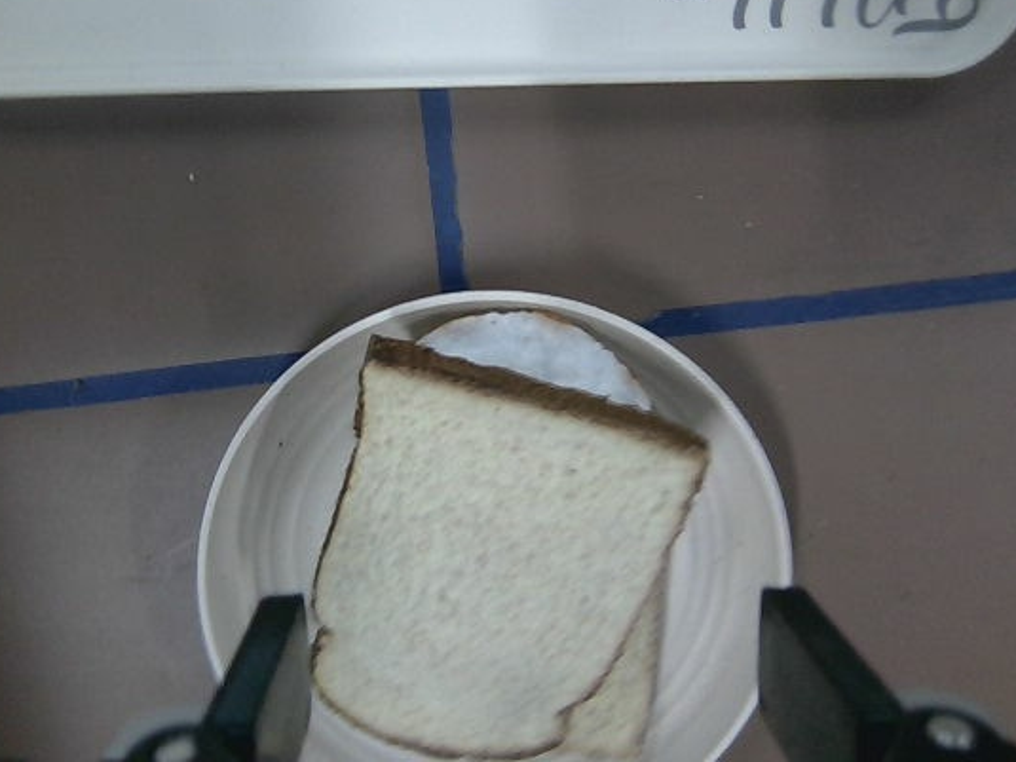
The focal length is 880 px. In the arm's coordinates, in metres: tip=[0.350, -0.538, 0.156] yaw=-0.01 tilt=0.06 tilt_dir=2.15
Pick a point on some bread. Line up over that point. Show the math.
Bread: at (511, 510)
Where the gripper would land: (515, 473)
Gap right in the picture: about -0.001 m
Gap up in the picture: about -0.012 m
Picture right, in the arm's axes = (cos(yaw), sin(yaw)) = (cos(-0.01), sin(-0.01)) = (1.000, -0.010)
Picture up, in the arm's axes = (-sin(yaw), cos(yaw)) = (0.010, 1.000)
Move = gap right * picture right + gap up * picture up = -0.001 * (1.000, -0.010) + (-0.012) * (0.010, 1.000) = (-0.001, -0.012) m
New position = tip + move = (0.350, -0.538) + (-0.001, -0.012) = (0.349, -0.550) m
Distance to move = sqrt((-0.001)^2 + (-0.012)^2) = 0.012 m
Lined up before moving (within 0.02 m)? 0.012 < 0.02, so yes
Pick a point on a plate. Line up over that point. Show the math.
Plate: at (276, 487)
Where the gripper would land: (515, 473)
Gap right in the picture: about -0.084 m
Gap up in the picture: about -0.014 m
Picture right, in the arm's axes = (cos(yaw), sin(yaw)) = (cos(-0.01), sin(-0.01)) = (1.000, -0.010)
Picture up, in the arm's axes = (-sin(yaw), cos(yaw)) = (0.010, 1.000)
Move = gap right * picture right + gap up * picture up = -0.084 * (1.000, -0.010) + (-0.014) * (0.010, 1.000) = (-0.084, -0.013) m
New position = tip + move = (0.350, -0.538) + (-0.084, -0.013) = (0.266, -0.551) m
Distance to move = sqrt((-0.084)^2 + (-0.013)^2) = 0.085 m
Lined up before moving (within 0.02 m)? 0.085 >= 0.02, so no
